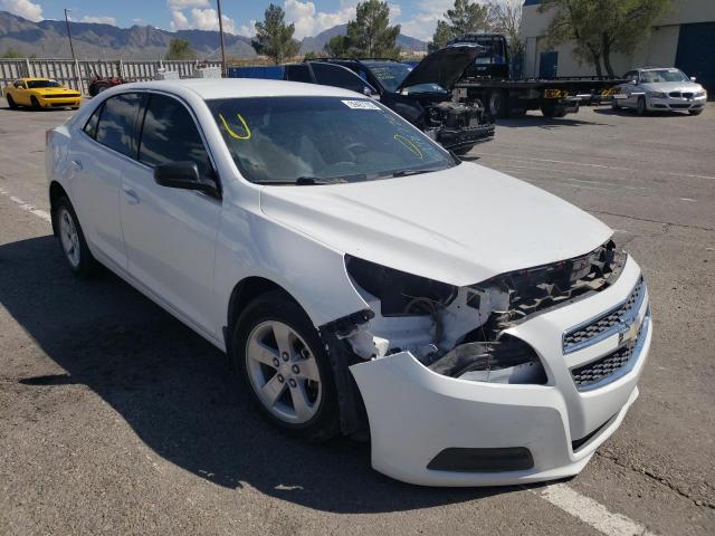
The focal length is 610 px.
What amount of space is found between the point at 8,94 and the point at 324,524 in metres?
31.2

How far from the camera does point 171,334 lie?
14.1ft

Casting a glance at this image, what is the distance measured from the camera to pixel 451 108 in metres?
11.6

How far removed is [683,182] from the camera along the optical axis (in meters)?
9.70

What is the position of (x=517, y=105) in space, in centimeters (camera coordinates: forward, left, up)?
(1959, -511, 518)

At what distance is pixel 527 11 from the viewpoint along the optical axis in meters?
41.4

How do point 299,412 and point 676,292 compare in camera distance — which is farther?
point 676,292

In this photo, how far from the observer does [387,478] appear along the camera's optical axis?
9.26ft

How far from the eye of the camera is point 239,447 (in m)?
3.04

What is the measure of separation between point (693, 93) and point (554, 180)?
1437cm

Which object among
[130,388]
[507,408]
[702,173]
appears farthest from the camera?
[702,173]

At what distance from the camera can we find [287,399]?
3123 millimetres

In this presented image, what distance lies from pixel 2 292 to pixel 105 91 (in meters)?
1.88

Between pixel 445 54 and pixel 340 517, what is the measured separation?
377 inches

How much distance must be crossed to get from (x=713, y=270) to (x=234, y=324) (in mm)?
4541

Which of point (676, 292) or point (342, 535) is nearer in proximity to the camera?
point (342, 535)

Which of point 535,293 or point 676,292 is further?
point 676,292

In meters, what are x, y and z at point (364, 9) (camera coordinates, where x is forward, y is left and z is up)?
(60.59, -0.72, 25.49)

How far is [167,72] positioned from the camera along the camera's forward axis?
3772 cm

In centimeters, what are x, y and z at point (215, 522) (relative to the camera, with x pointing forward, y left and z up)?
(254, 59, -105)

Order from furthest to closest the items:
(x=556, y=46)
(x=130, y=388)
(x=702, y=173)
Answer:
(x=556, y=46) → (x=702, y=173) → (x=130, y=388)

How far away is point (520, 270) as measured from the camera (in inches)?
101

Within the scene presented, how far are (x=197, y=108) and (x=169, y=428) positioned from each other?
6.02 ft
